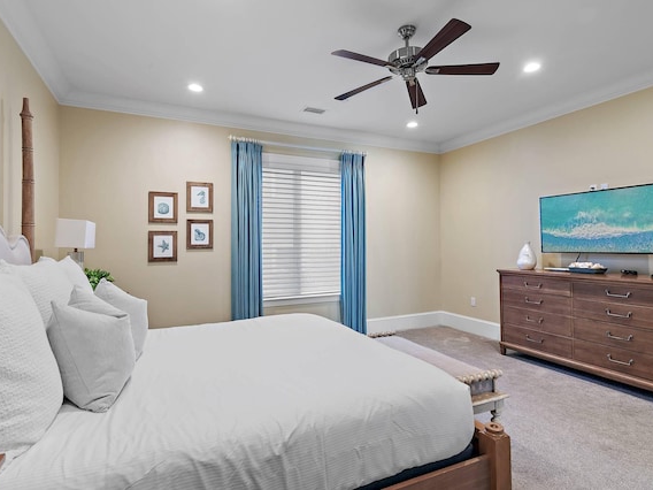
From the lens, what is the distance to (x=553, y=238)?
394cm

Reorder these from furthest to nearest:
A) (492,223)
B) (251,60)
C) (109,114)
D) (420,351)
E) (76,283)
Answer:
(492,223)
(109,114)
(251,60)
(420,351)
(76,283)

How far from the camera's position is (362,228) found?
495cm

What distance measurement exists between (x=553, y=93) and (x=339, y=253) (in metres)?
3.00

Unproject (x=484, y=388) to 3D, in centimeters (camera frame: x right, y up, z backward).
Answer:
(94, -85, -215)

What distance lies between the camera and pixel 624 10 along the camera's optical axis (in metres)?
2.34

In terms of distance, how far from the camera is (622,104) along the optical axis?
3.45 meters

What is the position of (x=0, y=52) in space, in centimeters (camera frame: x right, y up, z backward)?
(-204, 120, -232)

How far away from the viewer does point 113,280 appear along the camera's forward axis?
3726 mm

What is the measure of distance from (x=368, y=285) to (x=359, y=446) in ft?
12.6

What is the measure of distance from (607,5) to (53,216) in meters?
4.67

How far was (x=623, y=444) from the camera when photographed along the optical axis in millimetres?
2229

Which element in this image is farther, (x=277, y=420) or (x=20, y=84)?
(x=20, y=84)

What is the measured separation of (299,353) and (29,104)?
2737mm

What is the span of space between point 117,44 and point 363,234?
3.30 m

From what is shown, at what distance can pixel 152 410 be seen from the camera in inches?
52.6

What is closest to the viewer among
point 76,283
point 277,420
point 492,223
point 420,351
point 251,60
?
point 277,420

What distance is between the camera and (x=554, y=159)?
4.04m

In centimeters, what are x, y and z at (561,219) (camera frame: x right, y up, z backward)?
(253, 28, -385)

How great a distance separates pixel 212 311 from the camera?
4.20 m

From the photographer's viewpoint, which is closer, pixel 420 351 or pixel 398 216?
pixel 420 351

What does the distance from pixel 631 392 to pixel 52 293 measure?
13.5 ft

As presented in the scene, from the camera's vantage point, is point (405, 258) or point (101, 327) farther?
point (405, 258)
